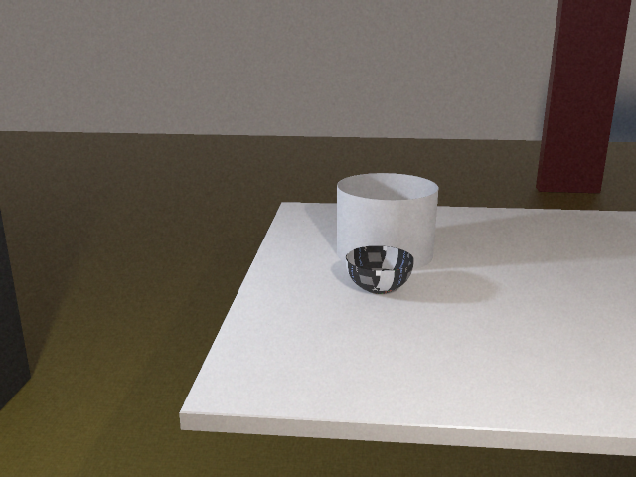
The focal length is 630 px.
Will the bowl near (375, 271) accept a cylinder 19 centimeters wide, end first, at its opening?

No

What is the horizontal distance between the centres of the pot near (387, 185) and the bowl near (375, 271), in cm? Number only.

18

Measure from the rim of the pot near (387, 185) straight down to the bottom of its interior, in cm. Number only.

15

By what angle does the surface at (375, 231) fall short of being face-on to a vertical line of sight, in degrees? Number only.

90

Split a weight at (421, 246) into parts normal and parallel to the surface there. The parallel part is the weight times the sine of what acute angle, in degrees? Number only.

89

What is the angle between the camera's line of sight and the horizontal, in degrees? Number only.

20

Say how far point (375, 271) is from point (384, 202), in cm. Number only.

16

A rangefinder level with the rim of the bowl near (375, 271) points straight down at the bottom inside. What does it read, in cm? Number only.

6

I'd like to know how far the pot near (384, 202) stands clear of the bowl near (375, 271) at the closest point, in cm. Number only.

2

